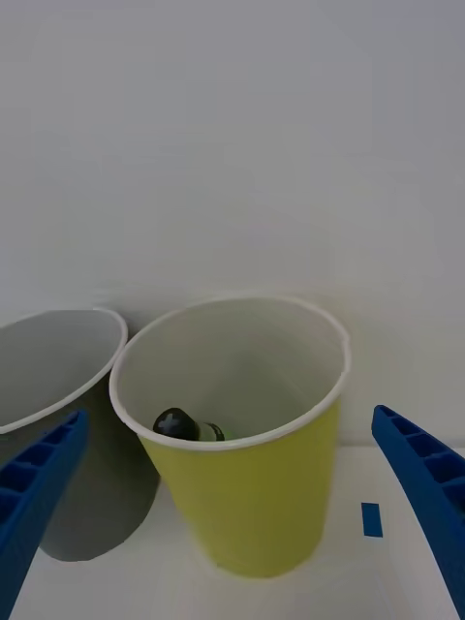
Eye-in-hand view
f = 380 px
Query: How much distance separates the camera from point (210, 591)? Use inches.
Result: That's 14.8 in.
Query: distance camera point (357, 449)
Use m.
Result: Around 0.496 m.
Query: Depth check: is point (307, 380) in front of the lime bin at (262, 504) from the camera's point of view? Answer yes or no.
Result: No
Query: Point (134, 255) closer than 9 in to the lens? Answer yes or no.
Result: No
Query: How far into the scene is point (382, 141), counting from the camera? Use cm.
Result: Point (382, 141) sits about 32.3 cm away.
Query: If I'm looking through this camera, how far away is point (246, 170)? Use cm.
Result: It's 35.1 cm away.
